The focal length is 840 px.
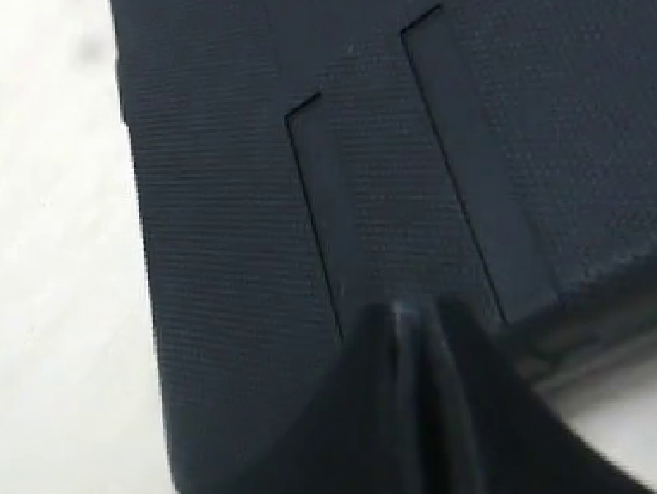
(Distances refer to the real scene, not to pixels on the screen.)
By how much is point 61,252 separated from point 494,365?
0.959ft

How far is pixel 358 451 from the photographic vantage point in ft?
0.259

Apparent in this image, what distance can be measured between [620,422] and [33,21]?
332 millimetres

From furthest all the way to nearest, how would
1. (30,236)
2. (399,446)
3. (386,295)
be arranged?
(30,236) → (386,295) → (399,446)

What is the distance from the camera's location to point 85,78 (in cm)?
37.8

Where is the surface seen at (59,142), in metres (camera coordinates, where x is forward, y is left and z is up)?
(0.378, 0.115, 0.046)

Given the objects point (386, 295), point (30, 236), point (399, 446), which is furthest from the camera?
point (30, 236)

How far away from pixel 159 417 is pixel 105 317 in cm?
5.0

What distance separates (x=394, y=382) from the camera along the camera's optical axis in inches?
3.68

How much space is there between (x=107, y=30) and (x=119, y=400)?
162 millimetres

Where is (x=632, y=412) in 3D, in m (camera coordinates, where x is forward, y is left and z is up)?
(0.205, -0.074, -0.040)

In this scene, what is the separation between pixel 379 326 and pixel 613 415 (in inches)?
4.84

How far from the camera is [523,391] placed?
8.9 cm

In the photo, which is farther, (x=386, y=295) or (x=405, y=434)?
(x=386, y=295)

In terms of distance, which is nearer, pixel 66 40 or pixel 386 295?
pixel 386 295

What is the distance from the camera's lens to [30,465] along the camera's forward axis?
0.338m

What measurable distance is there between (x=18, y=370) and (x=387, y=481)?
311 mm

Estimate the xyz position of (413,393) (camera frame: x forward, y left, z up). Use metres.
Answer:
(0.101, -0.010, -0.017)

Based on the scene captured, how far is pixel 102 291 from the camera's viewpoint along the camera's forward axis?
33.6 cm

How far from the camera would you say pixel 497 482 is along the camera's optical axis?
0.071 m

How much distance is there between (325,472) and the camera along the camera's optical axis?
76mm

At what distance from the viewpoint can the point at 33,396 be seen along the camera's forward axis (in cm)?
34.6

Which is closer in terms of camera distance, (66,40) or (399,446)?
(399,446)
